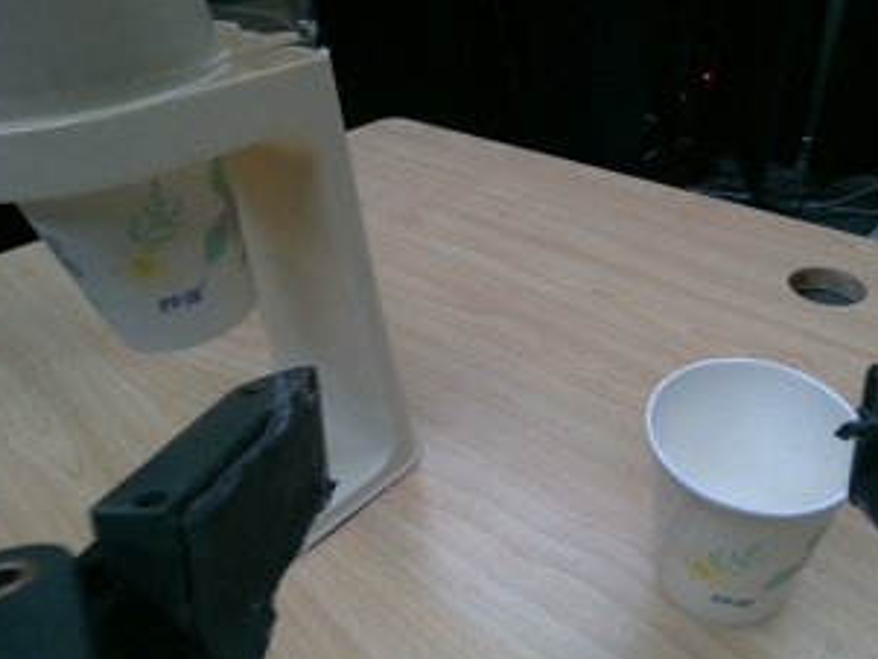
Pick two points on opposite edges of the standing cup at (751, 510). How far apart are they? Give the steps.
Actual size ≈ 9.9 cm
Edge pixels: (751, 360), (751, 625)
Apparent size = 625 - 360 = 265 px
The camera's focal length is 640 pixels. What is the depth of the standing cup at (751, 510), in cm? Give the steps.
Distance from the camera = focal length · actual size / apparent size = 640 · 9.9 / 265 = 23.9 cm
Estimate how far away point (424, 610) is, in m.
0.251
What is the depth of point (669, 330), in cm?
39.5
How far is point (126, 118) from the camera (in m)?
0.166
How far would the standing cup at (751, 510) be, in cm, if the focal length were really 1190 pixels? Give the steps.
Distance from the camera = focal length · actual size / apparent size = 1190 · 9.9 / 265 = 44.5 cm
